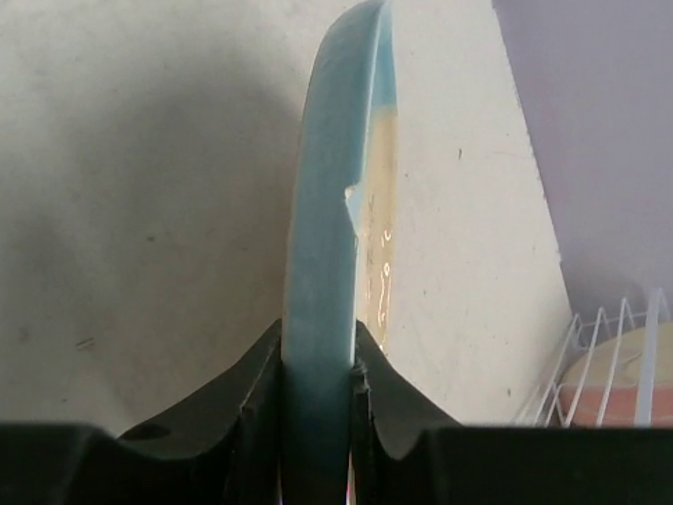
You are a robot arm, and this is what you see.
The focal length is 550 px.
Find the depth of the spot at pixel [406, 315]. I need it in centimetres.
34.3 centimetres
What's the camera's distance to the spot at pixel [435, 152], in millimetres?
399 millimetres
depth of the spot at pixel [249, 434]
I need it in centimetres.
7.6 centimetres
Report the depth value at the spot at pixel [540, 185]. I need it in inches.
23.4 inches
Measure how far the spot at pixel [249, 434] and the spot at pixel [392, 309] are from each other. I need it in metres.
0.260 metres
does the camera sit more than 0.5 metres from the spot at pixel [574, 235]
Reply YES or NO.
YES
